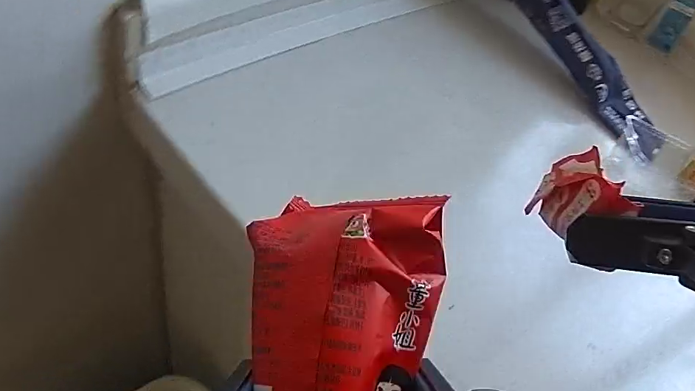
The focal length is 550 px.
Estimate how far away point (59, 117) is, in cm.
30.5
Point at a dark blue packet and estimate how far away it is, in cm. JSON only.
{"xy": [595, 71], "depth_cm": 40.4}
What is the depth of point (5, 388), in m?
0.48
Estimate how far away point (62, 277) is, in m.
0.43
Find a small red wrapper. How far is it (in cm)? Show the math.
Position in the image: (349, 280)
Opposite edges: (252, 349), (419, 364)
Apparent size = √((419 − 252)² + (364 − 349)²) = 168 px
Physical size ≈ 4.2 cm
Depth = focal length × physical size ÷ apparent size = 550 × 4.2 ÷ 168 = 13.8 cm
